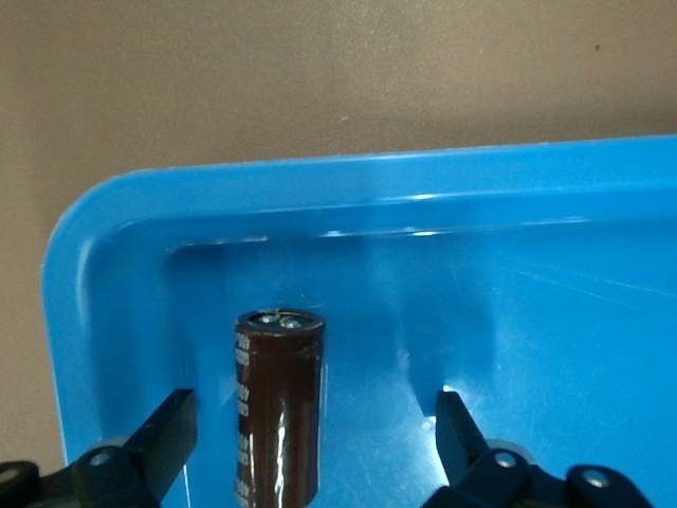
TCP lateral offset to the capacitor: Left: 1.0 cm.
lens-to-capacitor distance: 12.6 cm.
